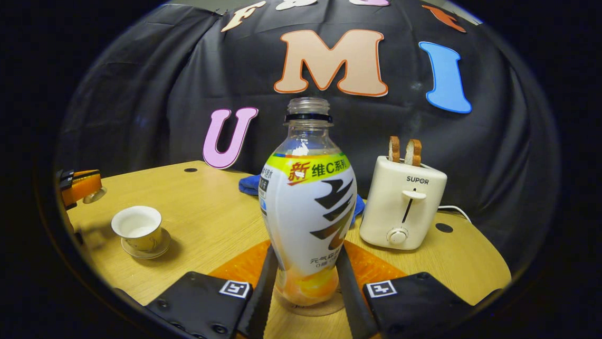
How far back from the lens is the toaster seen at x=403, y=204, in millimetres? 228 millimetres
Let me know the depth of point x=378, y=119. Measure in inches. 17.8 inches
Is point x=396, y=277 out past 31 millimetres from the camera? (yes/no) Yes
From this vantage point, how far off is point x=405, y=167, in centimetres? 22.6 centimetres
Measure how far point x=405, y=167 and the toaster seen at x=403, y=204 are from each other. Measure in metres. 0.067 metres
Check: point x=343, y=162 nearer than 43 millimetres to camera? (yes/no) No
